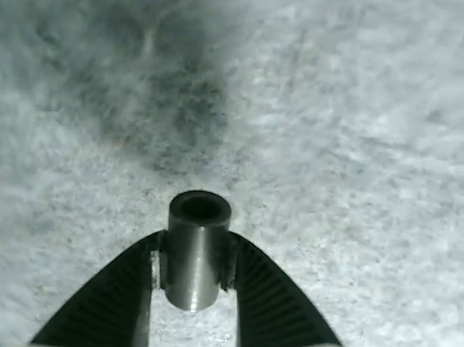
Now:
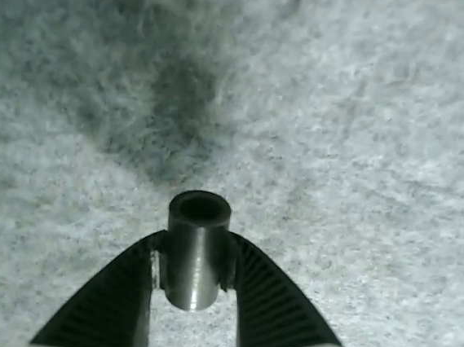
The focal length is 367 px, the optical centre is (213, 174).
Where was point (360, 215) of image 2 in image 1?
[312, 175]
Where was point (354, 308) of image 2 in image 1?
[315, 274]
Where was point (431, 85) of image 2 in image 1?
[379, 27]
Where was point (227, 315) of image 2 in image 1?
hidden
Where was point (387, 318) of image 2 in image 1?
[350, 284]
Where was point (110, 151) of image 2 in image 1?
[49, 110]
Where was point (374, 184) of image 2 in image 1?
[325, 141]
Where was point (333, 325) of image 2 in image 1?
hidden
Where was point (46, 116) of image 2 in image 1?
out of view
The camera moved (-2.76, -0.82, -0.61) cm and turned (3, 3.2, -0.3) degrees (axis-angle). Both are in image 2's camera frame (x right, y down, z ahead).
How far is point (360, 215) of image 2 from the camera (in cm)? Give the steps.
Match in image 1: (312, 175)
Lens distortion: small
With the camera's turn undone = (312, 175) rotated by (-3, -3.2, 0.3) degrees = (290, 195)
Disparity in x = 290 − 360 = -70 px
Pixels from centre = 290 − 213 = 77 px
Depth = (focal length × move right − pixels from centre × move ahead) ÷ disparity = (367 × (-2.76) − 77 × (-0.61)) ÷ (-70) = (-1012.92 − (-46.97)) ÷ (-70) = -965.95 ÷ (-70) = 13.8 cm
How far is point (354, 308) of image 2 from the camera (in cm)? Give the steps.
Match in image 1: (315, 274)
Lens distortion: small
With the camera's turn undone = (315, 274) rotated by (-3, -3.2, 0.3) degrees = (294, 294)
Disparity in x = 294 − 354 = -60 px
Pixels from centre = 294 − 213 = 81 px
Depth = (focal length × move right − pixels from centre × move ahead) ÷ disparity = (367 × (-2.76) − 81 × (-0.61)) ÷ (-60) = (-1012.92 − (-49.41)) ÷ (-60) = -963.51 ÷ (-60) = 16.1 cm
